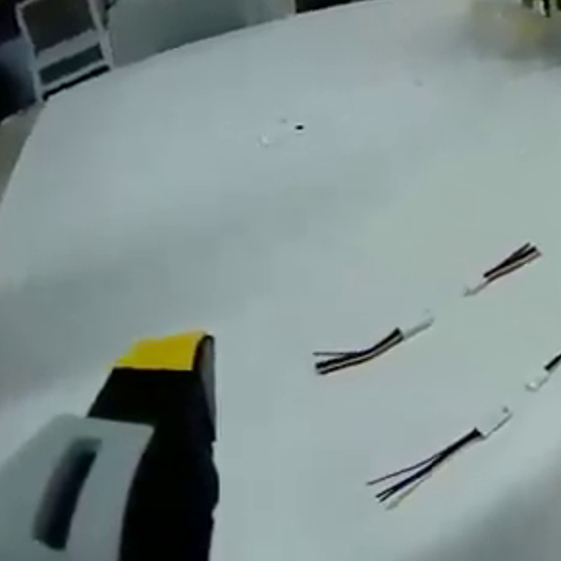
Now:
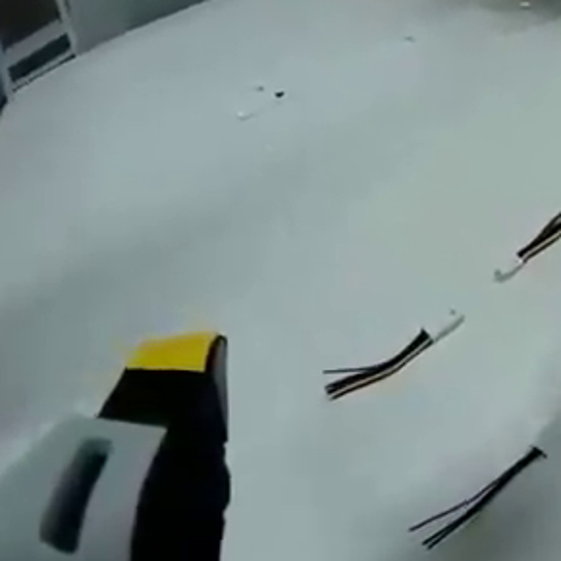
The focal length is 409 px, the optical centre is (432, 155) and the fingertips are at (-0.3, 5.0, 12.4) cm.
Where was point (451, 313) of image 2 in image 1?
[425, 312]
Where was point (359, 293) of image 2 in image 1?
[350, 295]
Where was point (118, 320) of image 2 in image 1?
[133, 307]
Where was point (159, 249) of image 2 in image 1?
[178, 249]
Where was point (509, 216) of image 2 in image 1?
[483, 243]
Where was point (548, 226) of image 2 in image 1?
[514, 254]
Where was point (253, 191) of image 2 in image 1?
[269, 206]
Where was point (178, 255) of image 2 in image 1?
[195, 255]
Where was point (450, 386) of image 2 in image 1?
[415, 376]
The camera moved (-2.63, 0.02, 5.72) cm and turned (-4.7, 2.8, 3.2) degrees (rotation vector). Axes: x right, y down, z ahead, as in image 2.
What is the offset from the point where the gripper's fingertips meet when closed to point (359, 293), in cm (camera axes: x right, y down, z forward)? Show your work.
In image 1: (350, 295)
Lens distortion: too large to triangulate
Depth by eye: about 24.4 cm
Right of the camera: about -4.6 cm
Down from the camera: about 8.7 cm
Offset = (right, down, depth) - fingertips = (-4.6, 8.7, 24.4) - (-0.3, 5.0, 12.4) = (-4.3, 3.7, 12.0) cm
Between the fingers? no
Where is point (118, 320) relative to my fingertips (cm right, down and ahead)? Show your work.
In image 1: (133, 307)
Lens distortion: too large to triangulate
Depth by eye: about 20.8 cm
Right of the camera: about -22.3 cm
Down from the camera: about 11.7 cm
Offset = (right, down, depth) - fingertips = (-22.3, 11.7, 20.8) - (-0.3, 5.0, 12.4) = (-22.0, 6.7, 8.4) cm
Between the fingers? no
